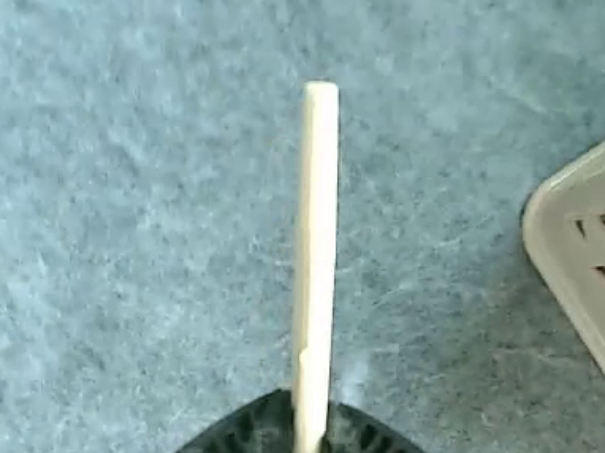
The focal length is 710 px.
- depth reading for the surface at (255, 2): 230 millimeters
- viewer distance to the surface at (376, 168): 231 millimeters
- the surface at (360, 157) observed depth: 231 millimeters
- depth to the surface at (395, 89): 233 millimeters
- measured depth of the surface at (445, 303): 231 millimeters
